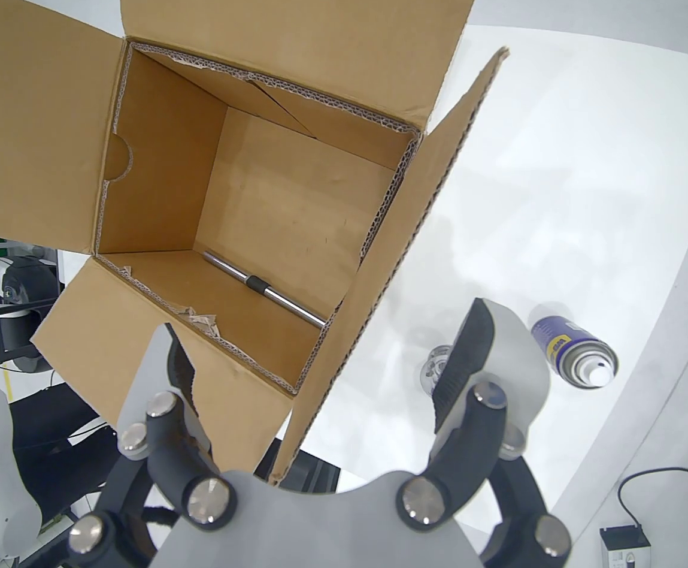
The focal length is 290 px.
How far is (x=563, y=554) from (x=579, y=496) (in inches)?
50.97

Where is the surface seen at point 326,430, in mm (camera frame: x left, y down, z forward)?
(33, 233, 440)

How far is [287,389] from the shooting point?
0.838 feet

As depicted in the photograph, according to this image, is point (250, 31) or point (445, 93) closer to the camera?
point (250, 31)

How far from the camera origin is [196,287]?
0.34 m

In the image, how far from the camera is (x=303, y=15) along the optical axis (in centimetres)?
17.9

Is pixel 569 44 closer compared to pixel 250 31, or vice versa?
pixel 250 31

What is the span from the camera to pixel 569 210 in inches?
12.01

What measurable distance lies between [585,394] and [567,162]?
0.25 meters

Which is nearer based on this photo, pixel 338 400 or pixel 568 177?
pixel 568 177

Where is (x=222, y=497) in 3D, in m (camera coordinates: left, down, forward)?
(0.026, 0.046, 0.058)

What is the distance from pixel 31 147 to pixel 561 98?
21.02 inches

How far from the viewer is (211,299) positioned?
1.094 feet

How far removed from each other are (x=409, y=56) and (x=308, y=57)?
0.226ft

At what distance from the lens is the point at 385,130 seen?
0.704 ft

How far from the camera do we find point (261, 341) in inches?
11.79

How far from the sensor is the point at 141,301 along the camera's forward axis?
28.8 centimetres

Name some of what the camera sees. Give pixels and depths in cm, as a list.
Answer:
- can (576, 350): 23.9 cm
- box (291, 172): 38.6 cm
- metal rod (263, 287): 40.4 cm
